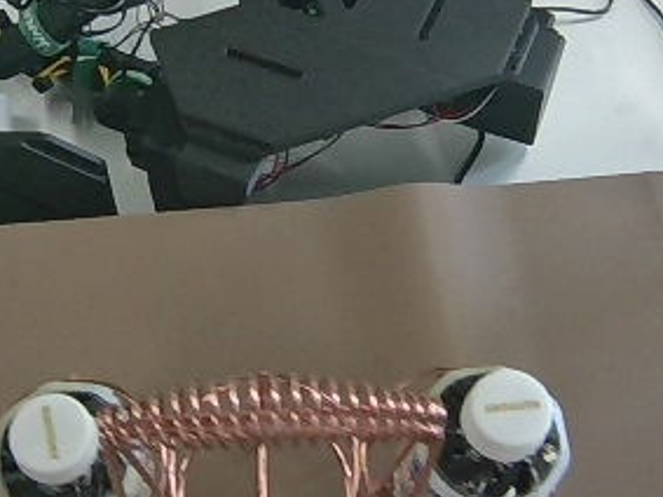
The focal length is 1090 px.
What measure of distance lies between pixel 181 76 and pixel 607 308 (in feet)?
0.971

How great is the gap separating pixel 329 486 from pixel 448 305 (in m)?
0.127

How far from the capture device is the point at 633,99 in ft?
2.795

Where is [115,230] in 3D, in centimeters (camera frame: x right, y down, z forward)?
(-13.2, -1.1, 65.9)

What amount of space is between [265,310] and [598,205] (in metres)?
0.217

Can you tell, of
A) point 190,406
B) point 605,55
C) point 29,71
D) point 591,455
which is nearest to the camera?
point 190,406

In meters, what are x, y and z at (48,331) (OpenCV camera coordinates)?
(-0.166, 0.049, 0.630)

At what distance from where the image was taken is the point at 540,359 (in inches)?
25.23

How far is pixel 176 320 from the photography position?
638 millimetres

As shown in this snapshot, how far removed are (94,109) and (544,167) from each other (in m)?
0.332

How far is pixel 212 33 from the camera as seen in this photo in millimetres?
704

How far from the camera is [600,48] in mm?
872

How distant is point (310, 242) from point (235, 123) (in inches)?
3.42

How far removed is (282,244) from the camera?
66.2cm

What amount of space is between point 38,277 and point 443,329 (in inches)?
9.52

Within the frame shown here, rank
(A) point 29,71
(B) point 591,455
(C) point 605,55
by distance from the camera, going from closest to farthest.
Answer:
(B) point 591,455 < (A) point 29,71 < (C) point 605,55

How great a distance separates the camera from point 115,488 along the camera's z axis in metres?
0.412

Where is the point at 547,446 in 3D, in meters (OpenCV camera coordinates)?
(0.081, 0.075, 0.428)

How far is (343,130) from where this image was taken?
2.198ft

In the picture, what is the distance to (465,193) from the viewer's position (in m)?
0.682

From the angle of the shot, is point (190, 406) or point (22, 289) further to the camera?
point (22, 289)

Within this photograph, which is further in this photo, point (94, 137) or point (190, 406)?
point (94, 137)

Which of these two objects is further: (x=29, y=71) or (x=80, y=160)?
(x=29, y=71)
